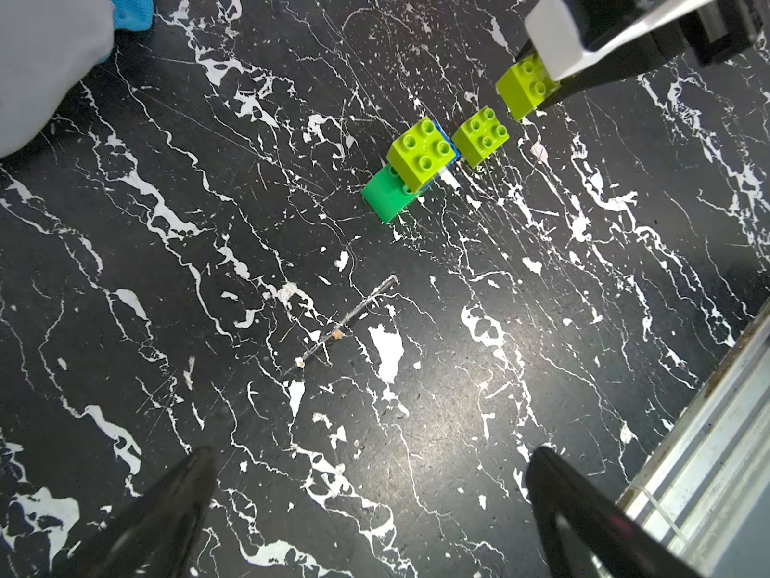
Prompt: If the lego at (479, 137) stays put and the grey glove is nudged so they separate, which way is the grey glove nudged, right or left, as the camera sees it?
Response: left

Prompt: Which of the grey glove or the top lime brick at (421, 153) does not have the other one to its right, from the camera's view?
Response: the top lime brick

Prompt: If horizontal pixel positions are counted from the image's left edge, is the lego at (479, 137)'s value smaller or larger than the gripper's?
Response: larger

